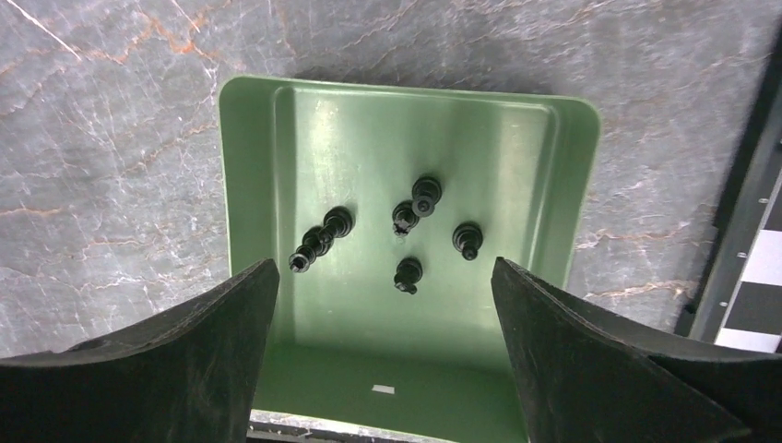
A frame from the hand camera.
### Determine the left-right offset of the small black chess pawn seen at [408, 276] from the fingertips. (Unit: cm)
Right by 1.5cm

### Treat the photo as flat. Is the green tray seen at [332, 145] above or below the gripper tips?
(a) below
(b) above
b

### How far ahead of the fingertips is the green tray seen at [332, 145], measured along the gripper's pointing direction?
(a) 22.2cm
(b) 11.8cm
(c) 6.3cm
b

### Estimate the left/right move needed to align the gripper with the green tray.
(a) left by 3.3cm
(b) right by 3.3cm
a

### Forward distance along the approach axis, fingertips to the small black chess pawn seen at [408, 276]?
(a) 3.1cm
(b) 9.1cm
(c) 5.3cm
c

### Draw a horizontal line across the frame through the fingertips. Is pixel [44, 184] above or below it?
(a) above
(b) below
a

